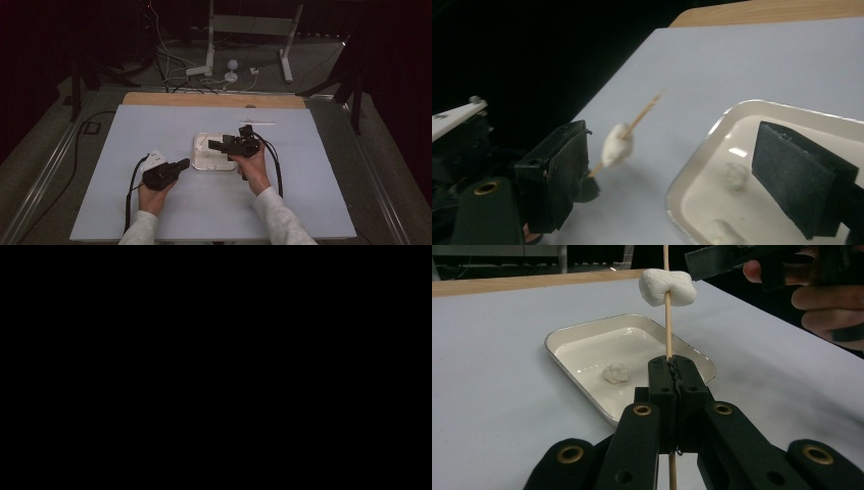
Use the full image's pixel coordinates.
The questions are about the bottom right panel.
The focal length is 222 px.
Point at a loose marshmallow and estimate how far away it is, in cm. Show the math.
Pixel: (615, 371)
Opposite edges: (602, 374), (627, 371)
Size in the image = √((627 − 602)² + (374 − 371)²) = 25 px
True size ≈ 2.6 cm
Distance = focal length × true size ÷ size in the image = 222 × 2.6 ÷ 25 = 23.1 cm
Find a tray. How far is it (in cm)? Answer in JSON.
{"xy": [585, 330], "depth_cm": 26.9}
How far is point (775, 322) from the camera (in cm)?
47.6
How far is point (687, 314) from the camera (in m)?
0.404
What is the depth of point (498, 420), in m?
0.170
